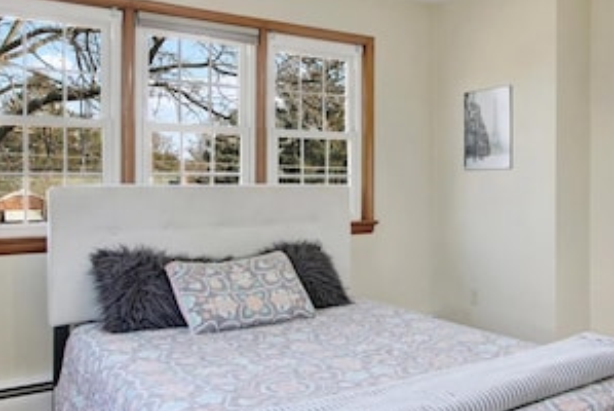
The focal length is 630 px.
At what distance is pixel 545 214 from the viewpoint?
3700 millimetres

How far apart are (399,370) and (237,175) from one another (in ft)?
6.59

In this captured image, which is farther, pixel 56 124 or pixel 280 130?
pixel 280 130

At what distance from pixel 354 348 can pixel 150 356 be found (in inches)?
30.4

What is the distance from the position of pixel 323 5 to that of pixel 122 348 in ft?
8.28

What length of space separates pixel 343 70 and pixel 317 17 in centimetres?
42

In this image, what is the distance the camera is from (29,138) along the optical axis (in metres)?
3.33

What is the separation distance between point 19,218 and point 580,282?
125 inches

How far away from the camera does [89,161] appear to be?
11.4 feet

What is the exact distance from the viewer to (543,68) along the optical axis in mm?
3686

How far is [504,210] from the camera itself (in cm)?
399

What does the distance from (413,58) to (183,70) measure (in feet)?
5.54

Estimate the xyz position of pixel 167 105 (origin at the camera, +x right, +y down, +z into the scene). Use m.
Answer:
(-0.78, -0.58, 3.67)

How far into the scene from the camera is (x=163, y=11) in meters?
3.54

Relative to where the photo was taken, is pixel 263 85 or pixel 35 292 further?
pixel 263 85

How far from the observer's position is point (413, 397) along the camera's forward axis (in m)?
1.73

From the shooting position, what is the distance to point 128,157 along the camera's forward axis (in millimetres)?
3515

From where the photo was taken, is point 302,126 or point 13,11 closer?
point 13,11

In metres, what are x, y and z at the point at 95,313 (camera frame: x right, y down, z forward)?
(-0.98, 0.50, 3.13)

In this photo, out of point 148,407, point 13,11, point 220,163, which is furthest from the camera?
point 220,163

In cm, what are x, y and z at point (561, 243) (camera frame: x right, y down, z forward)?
(154, 23, 367)

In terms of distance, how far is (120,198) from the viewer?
3.22 meters

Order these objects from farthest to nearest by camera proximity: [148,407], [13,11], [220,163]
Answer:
[220,163] > [13,11] > [148,407]
